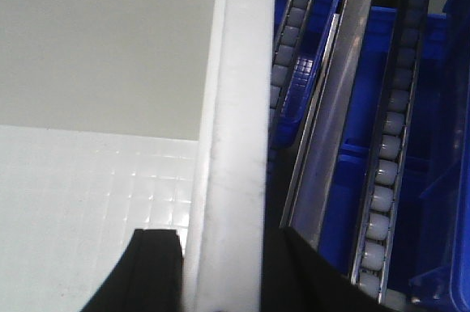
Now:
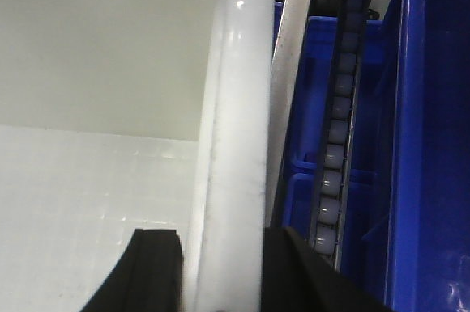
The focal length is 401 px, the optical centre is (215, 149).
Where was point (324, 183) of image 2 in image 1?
[379, 171]
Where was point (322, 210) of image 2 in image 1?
[374, 197]
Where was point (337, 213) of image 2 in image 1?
[390, 201]
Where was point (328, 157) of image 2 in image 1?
[383, 146]
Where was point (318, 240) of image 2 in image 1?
[370, 225]
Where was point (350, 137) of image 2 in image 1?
[406, 129]
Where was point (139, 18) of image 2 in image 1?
out of view
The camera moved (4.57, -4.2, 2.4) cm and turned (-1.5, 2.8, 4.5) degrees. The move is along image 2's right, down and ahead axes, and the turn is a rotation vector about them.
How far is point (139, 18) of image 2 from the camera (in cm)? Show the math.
Match in image 1: out of view, so can't triangulate
Depth ≈ 21.8 cm
